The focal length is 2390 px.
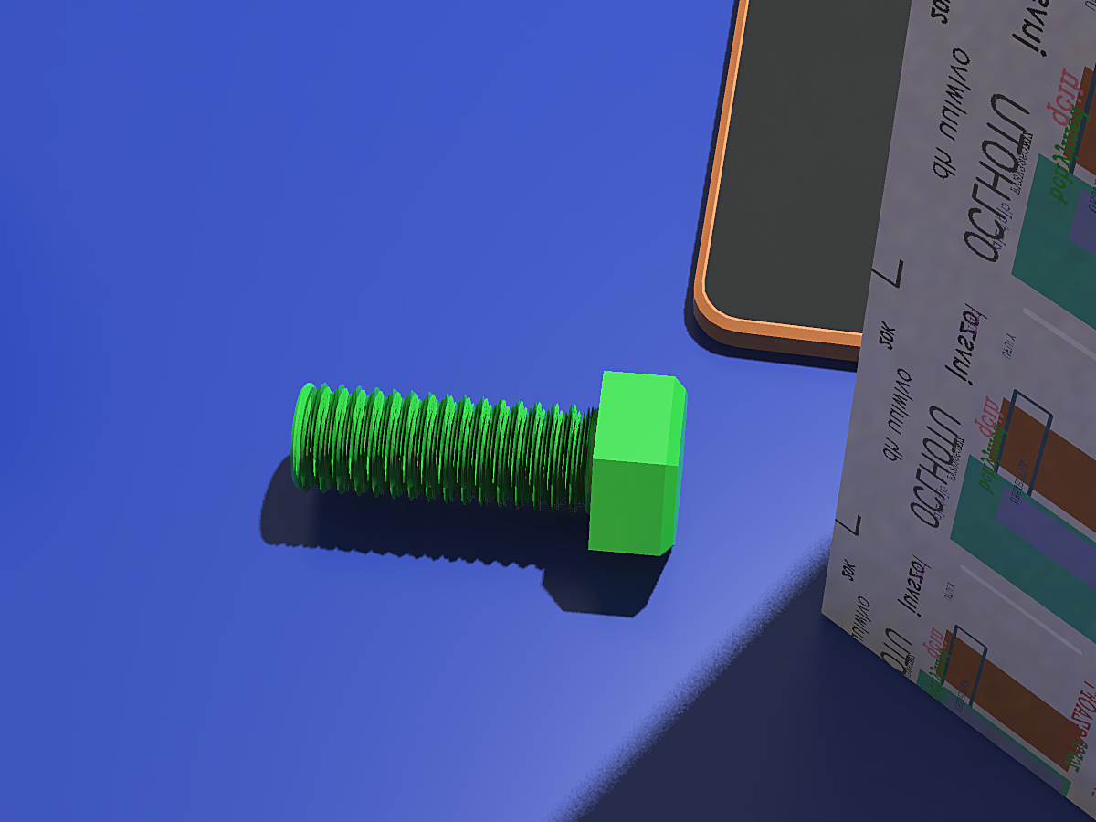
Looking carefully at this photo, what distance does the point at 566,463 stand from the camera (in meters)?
0.415

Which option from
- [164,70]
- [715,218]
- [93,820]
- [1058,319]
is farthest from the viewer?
[164,70]

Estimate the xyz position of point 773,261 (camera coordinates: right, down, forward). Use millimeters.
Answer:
(43, -28, 455)

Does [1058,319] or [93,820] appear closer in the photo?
[1058,319]

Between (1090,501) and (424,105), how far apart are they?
199mm

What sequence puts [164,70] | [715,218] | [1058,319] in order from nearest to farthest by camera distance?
[1058,319]
[715,218]
[164,70]

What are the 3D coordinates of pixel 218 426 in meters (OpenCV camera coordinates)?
(-0.062, 0.003, 0.448)

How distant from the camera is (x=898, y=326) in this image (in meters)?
0.341

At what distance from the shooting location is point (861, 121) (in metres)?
0.473

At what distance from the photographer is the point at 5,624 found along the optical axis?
1.400 ft

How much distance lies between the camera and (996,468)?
348 mm

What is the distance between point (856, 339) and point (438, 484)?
0.277 ft

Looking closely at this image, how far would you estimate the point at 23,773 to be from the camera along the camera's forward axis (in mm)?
411

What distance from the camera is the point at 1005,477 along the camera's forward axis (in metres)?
0.348

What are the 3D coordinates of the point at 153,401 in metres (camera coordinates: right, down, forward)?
(-0.075, -0.002, 0.452)

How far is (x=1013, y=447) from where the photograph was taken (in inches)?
13.43

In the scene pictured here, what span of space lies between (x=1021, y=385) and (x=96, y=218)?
21.7cm

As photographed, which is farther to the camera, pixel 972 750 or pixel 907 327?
pixel 972 750

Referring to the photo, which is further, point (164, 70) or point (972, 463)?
point (164, 70)

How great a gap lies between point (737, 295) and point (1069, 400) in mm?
135

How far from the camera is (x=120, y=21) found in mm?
504

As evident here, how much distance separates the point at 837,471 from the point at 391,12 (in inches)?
5.65

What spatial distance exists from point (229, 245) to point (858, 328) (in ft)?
0.409
